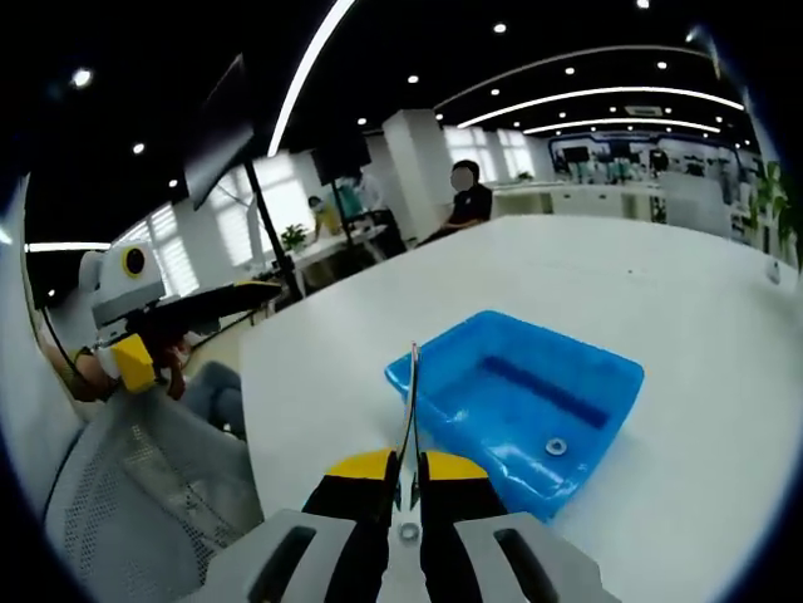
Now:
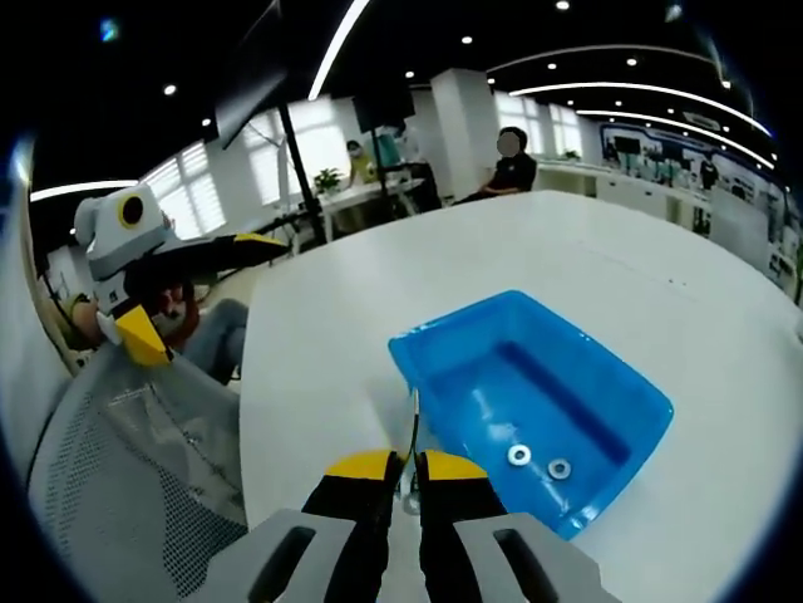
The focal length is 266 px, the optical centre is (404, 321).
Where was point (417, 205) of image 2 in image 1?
[383, 251]
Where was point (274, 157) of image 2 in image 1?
[240, 217]
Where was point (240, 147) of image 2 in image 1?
[208, 208]
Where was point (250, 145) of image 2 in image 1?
[217, 206]
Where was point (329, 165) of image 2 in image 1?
[293, 221]
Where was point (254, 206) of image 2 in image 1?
[225, 268]
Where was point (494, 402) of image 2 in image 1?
[486, 408]
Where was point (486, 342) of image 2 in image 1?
[467, 359]
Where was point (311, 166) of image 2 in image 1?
[278, 223]
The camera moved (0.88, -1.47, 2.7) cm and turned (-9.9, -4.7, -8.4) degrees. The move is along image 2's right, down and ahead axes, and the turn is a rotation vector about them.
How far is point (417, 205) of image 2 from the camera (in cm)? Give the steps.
Same point in image 1: (383, 251)
Lens distortion: too large to triangulate
Estimated depth: about 225.2 cm
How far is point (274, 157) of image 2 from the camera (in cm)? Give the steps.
Same point in image 1: (240, 217)
Lens distortion: too large to triangulate
Estimated depth: about 301.7 cm
